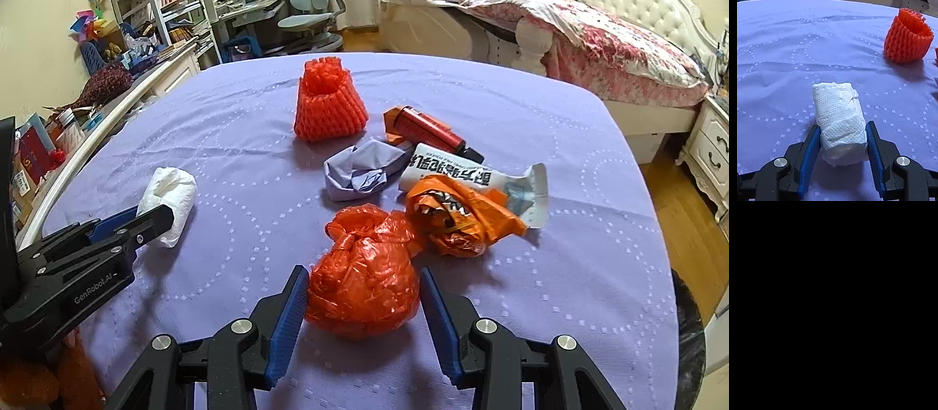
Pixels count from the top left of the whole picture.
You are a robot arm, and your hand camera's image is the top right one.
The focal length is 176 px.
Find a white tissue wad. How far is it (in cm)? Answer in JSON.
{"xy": [839, 119], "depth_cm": 11.1}
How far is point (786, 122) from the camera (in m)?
0.151
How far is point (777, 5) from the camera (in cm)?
37.4
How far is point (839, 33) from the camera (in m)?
0.276
